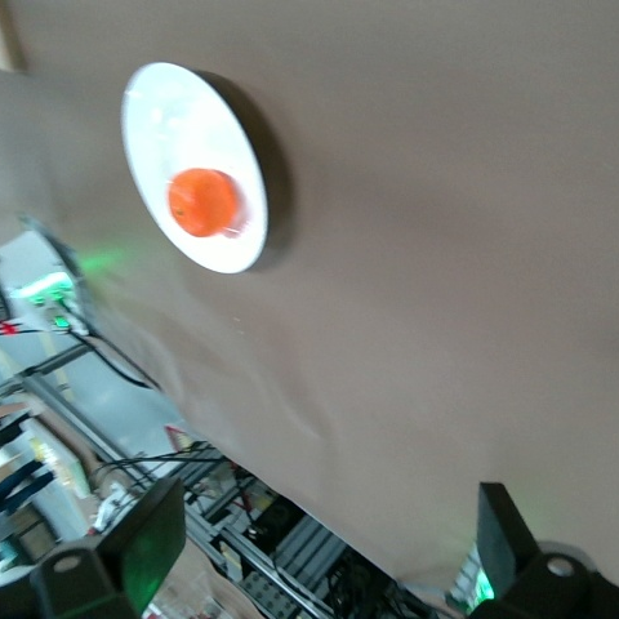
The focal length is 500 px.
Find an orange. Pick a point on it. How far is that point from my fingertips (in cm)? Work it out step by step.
Where the fingertips would meet: at (335, 493), depth ≈ 16.4 cm
Orange: at (203, 196), depth ≈ 51.8 cm
Ahead = object depth - fingertip depth = 51.8 - 16.4 = 35.4 cm
Right of the fingertips ≈ -16.1 cm
Down from the fingertips ≈ -17.9 cm
Total distance = √(ahead² + right² + down²) = √(35.4² + (-16.1)² + (-17.9)²) = 42.8 cm
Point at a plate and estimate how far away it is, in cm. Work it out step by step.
Location: (179, 125)
Opposite edges: (144, 67), (245, 269)
Size in the image = √((245 - 144)² + (269 - 67)²) = 226 px
Real size ≈ 22.1 cm
Depth = focal length × real size / size in the image = 500 × 22.1 / 226 = 48.9 cm
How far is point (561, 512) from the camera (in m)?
0.484
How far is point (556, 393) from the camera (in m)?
0.424
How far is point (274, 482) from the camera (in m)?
0.839
